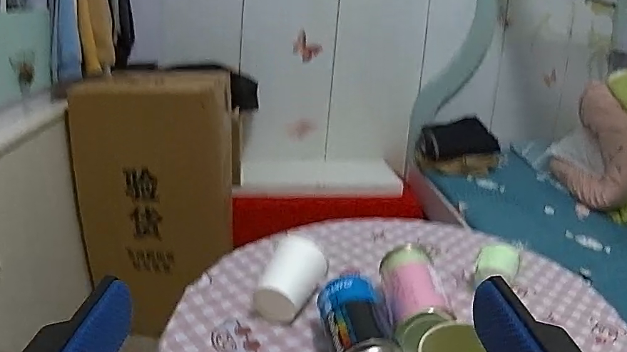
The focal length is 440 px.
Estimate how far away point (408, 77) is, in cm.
187.6
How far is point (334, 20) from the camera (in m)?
1.77
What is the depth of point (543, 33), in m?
1.84
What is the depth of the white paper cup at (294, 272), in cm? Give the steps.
True span ≈ 10.4 cm
Opposite edges: (267, 320), (312, 242)
Span in pixels = sqrt((312 - 267)^2 + (320 - 242)^2) = 90 px
Depth = focal length * true span / span in pixels = 440 * 10.4 / 90 = 50.8 cm
